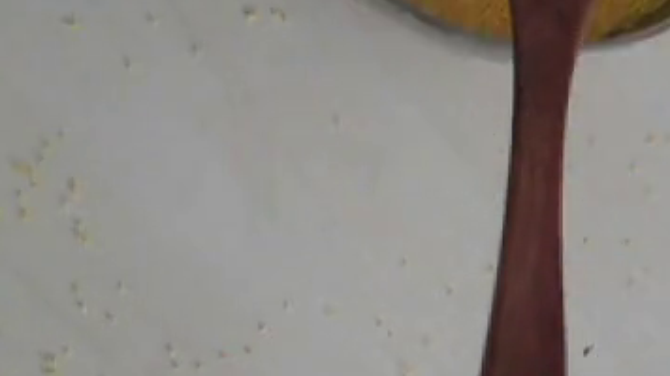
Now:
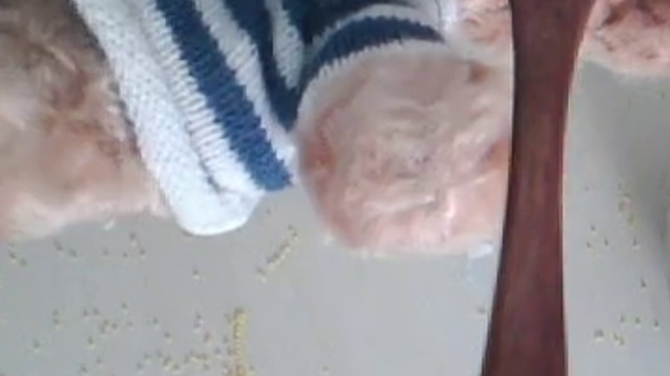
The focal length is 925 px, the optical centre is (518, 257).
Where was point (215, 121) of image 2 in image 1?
out of view
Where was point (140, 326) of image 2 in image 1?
out of view
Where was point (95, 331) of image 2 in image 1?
out of view
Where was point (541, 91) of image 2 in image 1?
moved
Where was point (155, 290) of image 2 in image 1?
out of view
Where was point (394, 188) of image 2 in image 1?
out of view
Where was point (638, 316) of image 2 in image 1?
out of view
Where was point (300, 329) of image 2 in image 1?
out of view
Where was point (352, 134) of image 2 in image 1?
out of view
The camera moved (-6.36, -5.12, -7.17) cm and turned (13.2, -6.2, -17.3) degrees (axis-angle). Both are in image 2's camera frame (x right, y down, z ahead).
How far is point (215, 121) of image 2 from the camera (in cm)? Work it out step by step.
Match in image 1: out of view, so can't triangulate
Depth by eye ≈ 20.3 cm
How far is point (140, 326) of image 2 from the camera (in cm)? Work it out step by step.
Match in image 1: out of view, so can't triangulate
Depth by eye ≈ 32.8 cm
